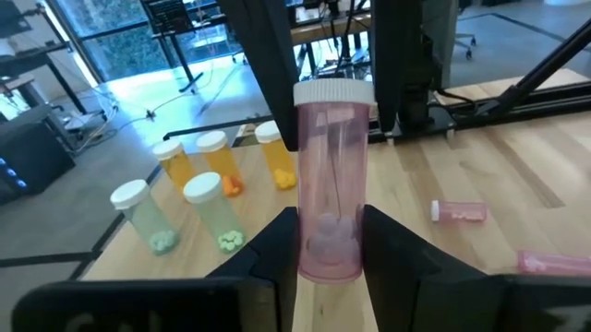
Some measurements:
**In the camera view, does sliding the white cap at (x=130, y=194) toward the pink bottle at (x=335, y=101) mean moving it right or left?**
right

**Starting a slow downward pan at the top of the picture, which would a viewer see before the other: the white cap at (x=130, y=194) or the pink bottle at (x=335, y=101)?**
the pink bottle

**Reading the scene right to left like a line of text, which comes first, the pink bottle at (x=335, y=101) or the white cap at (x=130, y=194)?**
the pink bottle

